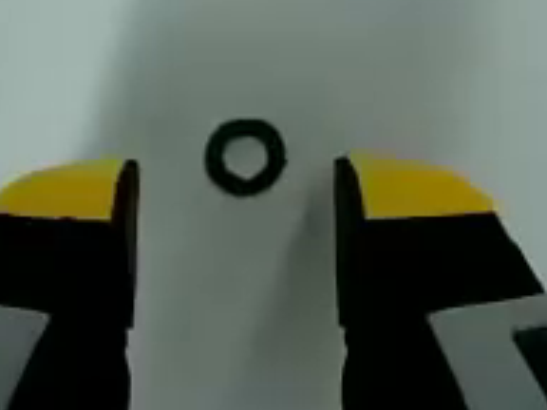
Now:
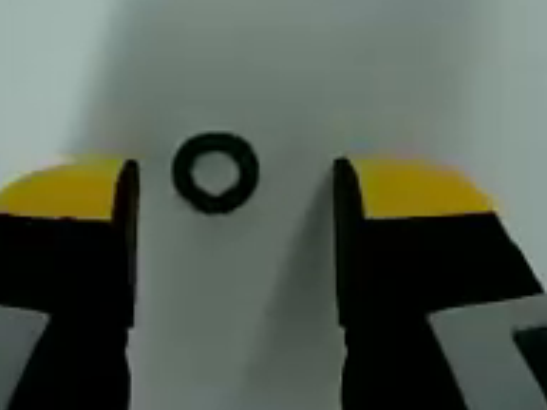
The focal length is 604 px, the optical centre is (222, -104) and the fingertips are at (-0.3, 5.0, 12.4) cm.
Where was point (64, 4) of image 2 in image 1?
[97, 0]
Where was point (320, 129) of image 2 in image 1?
[340, 118]
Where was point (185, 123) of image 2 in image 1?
[217, 110]
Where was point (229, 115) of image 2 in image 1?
[256, 103]
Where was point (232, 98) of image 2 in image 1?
[255, 90]
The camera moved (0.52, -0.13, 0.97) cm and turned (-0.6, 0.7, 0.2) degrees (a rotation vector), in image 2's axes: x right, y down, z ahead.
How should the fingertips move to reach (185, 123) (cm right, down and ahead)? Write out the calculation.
Match in image 1: (217, 110)
Lens distortion: too large to triangulate
Depth by eye ≈ 13.0 cm
Right of the camera ≈ -0.8 cm
Down from the camera ≈ 5.2 cm
Offset = (right, down, depth) - fingertips = (-0.8, 5.2, 13.0) - (-0.3, 5.0, 12.4) = (-0.5, 0.2, 0.6) cm
Between the fingers? maybe
